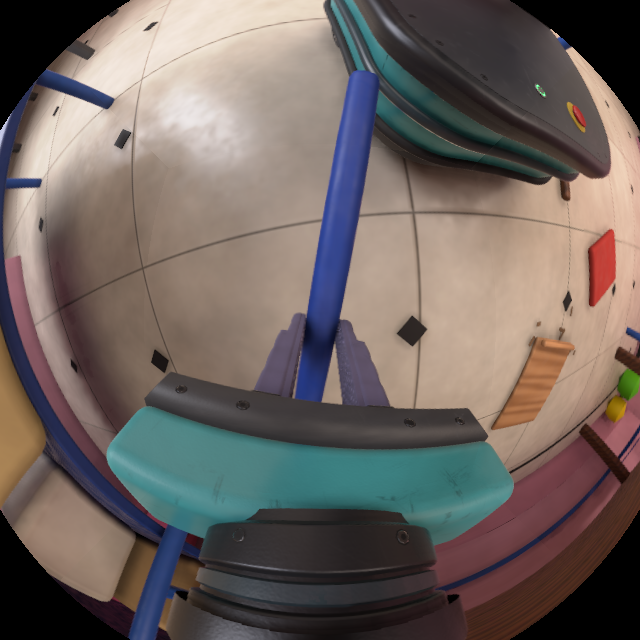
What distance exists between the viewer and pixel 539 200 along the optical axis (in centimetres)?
32.2

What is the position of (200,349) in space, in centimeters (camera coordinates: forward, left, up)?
(46.6, 27.7, -6.8)

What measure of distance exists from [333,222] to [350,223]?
0.044 feet

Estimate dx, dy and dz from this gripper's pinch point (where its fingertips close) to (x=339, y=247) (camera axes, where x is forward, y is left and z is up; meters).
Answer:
(-0.039, -0.014, 0.065)

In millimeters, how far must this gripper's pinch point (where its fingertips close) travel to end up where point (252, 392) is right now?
137

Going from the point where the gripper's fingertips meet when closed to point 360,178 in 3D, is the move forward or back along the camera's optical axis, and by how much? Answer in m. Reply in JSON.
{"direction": "back", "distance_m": 0.057}

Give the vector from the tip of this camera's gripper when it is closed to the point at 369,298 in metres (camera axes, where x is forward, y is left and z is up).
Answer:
(0.215, -0.095, 0.049)

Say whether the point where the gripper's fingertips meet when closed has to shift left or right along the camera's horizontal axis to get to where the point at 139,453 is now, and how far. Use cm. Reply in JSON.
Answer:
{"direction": "left", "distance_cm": 4.8}

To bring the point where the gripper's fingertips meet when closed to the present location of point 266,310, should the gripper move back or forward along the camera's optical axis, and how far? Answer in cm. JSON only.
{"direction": "forward", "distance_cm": 22.5}

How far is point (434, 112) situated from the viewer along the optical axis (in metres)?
0.150

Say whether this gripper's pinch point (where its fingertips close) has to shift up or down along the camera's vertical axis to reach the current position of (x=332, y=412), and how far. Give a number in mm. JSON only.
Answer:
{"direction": "down", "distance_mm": 24}

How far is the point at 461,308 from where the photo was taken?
0.427 meters

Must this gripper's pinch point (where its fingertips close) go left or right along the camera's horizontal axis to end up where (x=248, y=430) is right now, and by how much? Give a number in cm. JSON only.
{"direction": "left", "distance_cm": 2.2}

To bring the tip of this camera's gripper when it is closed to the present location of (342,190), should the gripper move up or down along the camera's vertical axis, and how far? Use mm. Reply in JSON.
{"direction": "up", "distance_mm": 108}

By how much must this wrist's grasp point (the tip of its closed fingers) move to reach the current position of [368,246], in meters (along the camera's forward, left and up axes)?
(0.182, -0.088, 0.143)

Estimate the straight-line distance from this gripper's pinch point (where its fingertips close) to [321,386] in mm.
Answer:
59

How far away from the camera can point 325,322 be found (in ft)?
0.624

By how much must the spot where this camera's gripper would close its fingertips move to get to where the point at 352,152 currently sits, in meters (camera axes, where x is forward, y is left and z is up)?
(-0.066, -0.025, 0.141)

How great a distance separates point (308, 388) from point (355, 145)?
0.223m
